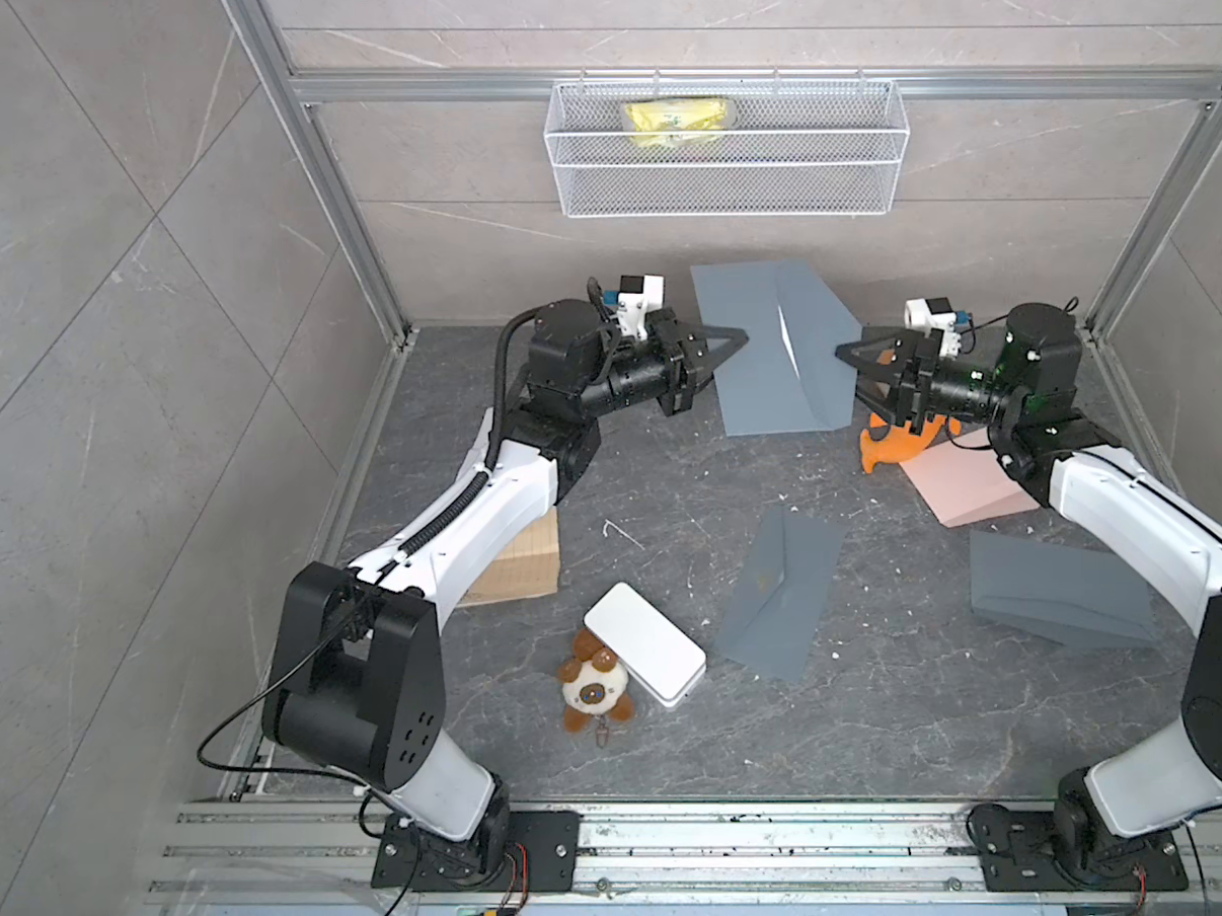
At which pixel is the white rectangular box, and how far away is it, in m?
(656, 652), 0.834 m
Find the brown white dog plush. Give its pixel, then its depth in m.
(596, 680), 0.827 m
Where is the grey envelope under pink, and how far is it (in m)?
(772, 619), 0.906 m
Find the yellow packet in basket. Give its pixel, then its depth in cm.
(659, 123), 85.4 cm
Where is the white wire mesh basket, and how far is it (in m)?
(631, 148), 0.910 m
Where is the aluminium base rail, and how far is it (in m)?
(221, 881), 0.746 m
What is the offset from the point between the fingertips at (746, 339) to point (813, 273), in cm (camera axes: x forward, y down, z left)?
4.8, -7.6, -7.6
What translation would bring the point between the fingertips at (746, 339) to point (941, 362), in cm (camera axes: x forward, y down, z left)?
-3.1, 2.4, -19.2
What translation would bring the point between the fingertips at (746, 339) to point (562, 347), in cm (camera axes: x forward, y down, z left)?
-14.7, 1.5, 16.0
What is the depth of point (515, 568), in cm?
94.4
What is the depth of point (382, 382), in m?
1.225
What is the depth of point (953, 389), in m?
0.715
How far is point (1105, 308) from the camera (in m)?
1.224
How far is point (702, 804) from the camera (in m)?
0.795
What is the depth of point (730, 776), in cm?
80.3
